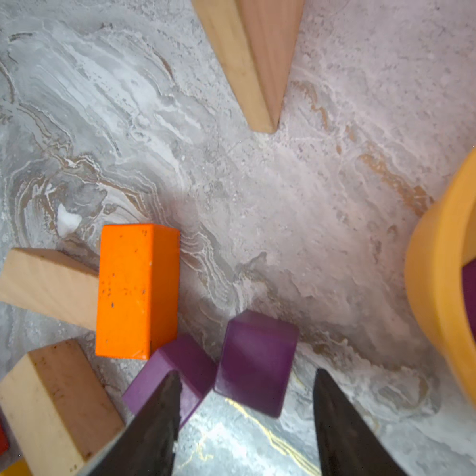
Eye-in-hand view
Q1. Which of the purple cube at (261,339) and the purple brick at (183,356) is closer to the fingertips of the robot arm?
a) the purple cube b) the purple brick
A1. a)

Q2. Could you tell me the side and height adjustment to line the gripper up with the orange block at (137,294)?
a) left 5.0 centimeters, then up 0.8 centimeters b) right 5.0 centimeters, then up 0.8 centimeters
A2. a)

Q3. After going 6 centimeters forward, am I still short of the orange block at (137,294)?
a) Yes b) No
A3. b)

